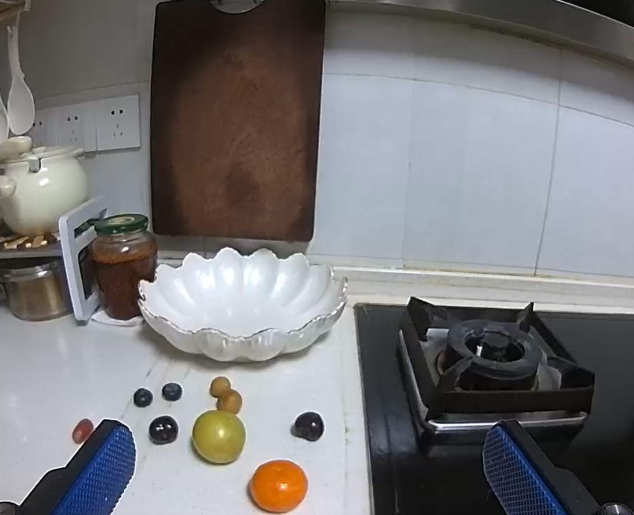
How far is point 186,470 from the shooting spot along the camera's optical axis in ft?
1.10

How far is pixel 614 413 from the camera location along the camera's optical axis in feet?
1.32

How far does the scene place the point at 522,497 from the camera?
0.257 feet

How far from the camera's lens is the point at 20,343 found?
51.3cm

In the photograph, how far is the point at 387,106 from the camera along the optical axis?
2.074 ft

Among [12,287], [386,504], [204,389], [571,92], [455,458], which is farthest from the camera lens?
[571,92]

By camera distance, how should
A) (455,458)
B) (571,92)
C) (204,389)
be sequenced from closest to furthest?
(455,458)
(204,389)
(571,92)

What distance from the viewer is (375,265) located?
0.72 m

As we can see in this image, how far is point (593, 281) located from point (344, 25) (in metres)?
0.64

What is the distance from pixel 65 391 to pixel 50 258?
237mm

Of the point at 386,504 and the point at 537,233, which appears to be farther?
the point at 537,233

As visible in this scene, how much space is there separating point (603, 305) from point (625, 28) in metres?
0.51

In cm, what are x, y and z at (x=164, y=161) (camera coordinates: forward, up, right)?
(64.4, 15.6, -24.2)

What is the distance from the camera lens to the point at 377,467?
1.134ft

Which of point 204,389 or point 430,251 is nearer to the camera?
point 204,389

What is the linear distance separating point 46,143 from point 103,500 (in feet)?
2.54

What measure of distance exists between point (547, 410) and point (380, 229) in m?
0.40

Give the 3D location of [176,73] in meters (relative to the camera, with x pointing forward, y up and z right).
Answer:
(0.597, 0.290, -0.215)

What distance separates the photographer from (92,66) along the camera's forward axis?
615mm

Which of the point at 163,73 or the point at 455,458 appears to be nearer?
the point at 455,458

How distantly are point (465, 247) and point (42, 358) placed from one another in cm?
68.2

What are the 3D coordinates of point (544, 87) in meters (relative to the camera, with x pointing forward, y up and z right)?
(0.603, 0.291, 0.378)

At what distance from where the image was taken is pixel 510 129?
24.89 inches
